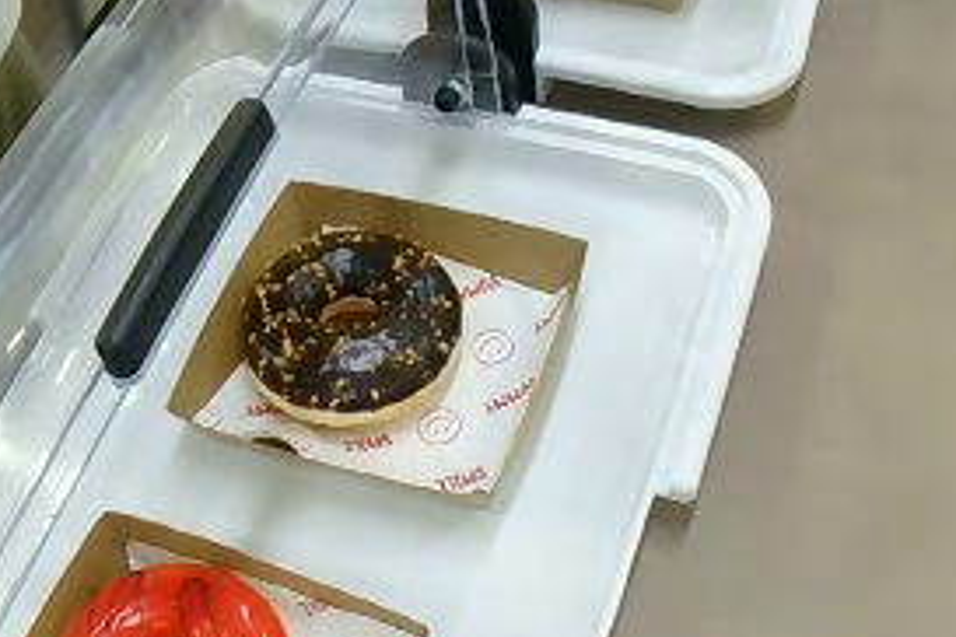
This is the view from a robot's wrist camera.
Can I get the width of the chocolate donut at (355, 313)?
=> 3.6 inches
